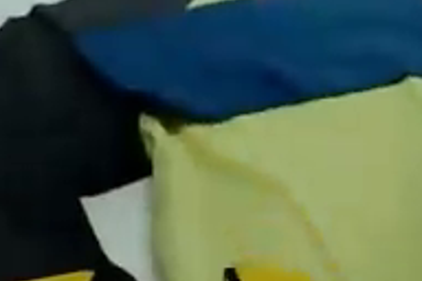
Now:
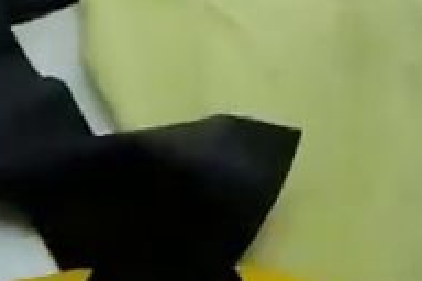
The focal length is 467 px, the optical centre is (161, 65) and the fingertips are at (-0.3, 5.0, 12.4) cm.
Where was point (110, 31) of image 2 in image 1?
[183, 219]
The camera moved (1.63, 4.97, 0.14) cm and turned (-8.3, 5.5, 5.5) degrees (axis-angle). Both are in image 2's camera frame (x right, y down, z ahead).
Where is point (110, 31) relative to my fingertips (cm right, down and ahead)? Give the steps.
Match in image 1: (183, 219)
Lens distortion: small
With the camera's turn undone = (183, 219) rotated by (8.3, -5.5, -5.5) degrees = (149, 146)
Disparity in y = 146 − 31 = 115 px
Pixels from centre = 146 − 65 = 81 px
Depth = (focal length × move down − pixels from centre × move ahead) ÷ disparity = (467 × 4.97 − 81 × 0.14) ÷ 115 = (2320.99 − 11.34) ÷ 115 = 2309.65 ÷ 115 = 20.1 cm
Right of the camera = (x − centre x) × depth ÷ focal length = (110 − 161) × 20.1 ÷ 467 = -2.2 cm
Down from the camera = (y − centre y) × depth ÷ focal length = (31 − 65) × 20.1 ÷ 467 = -1.5 cm
From the fingertips = (right, down, depth) − fingertips = (-2.2, -1.5, 20.1) − (-0.3, 5.0, 12.4) = (-1.9, -6.5, 7.7) cm
Between the fingers? no
